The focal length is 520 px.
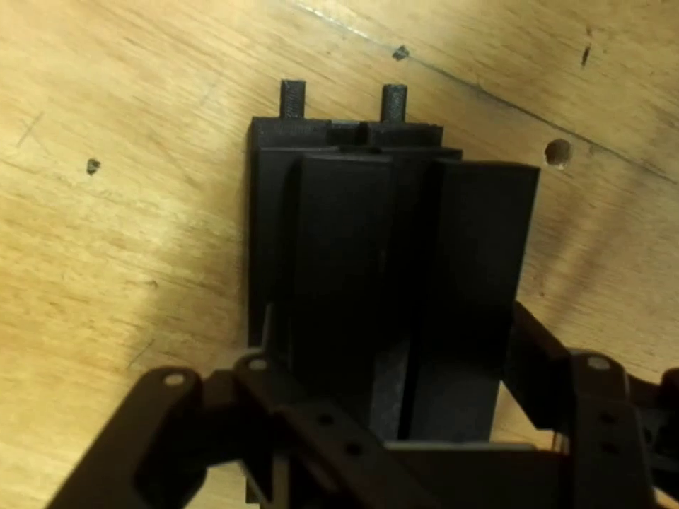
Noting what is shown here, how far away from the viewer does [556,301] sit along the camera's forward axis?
21.5 cm

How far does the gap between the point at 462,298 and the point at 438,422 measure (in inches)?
1.50

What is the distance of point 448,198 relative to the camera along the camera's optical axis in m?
0.14

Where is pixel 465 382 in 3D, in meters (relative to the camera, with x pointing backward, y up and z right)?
(-0.153, -0.037, 0.036)

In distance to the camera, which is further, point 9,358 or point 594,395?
point 9,358

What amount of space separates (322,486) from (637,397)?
0.08 metres

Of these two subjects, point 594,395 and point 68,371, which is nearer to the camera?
point 594,395

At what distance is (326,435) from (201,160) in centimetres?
12.0

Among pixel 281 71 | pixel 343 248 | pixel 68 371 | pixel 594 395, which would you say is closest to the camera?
pixel 594 395

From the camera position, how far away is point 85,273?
0.18 metres

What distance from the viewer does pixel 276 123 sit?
6.85 inches

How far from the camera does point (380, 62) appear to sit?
0.586ft

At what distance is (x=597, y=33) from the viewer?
0.19m

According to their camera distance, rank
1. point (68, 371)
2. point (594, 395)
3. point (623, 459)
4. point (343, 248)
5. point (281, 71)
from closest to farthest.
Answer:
point (623, 459) < point (594, 395) < point (343, 248) < point (281, 71) < point (68, 371)

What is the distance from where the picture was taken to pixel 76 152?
6.78 inches

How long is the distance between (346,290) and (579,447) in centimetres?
6.9

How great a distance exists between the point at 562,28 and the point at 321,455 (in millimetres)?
167

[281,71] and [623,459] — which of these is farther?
[281,71]

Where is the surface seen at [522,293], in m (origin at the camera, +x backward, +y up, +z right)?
(-0.212, -0.016, 0.072)

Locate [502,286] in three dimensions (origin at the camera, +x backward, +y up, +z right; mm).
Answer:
(-148, -9, 45)

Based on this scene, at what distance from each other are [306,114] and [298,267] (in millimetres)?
66

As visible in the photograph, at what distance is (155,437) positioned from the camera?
0.302 ft

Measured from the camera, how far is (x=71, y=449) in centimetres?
20.5
